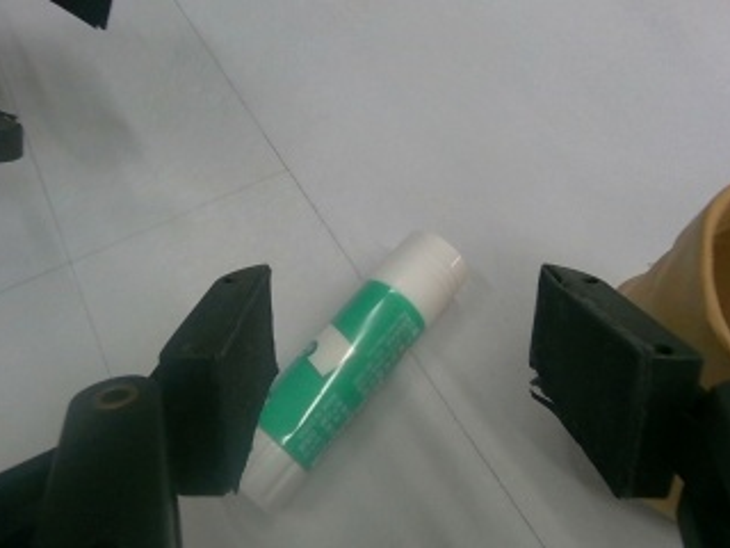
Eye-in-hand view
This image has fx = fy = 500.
[request] Checking: how far is the green-and-white glue stick at 354,361 from the surface at 179,126 (centimeters)? Digits only.
[reply] 14.3
[request] What's the camera's distance to the green-and-white glue stick at 354,361 (centimeters)? Digits only.
[reply] 14.3
[request] Estimate how far from the lens the surface at 231,261 is. (in centimeters) Digits only.
[reply] 18.7
[request] what depth is the surface at 42,58 at
(in centimeters) Digits only.
[reply] 23.8
[request] How far apart, point to point, are the surface at 231,261 and the surface at 172,147 (centimeters)? Digits only.
[reply] 6.6
[request] Tell me the distance between the surface at 299,366 and the surface at 496,489. (in centimeters) Digits only.
[reply] 7.0
[request] In terms of distance from the camera, by what margin does the surface at 33,211 exceed the surface at 496,489 (centimeters)? Digits only.
[reply] 4.7
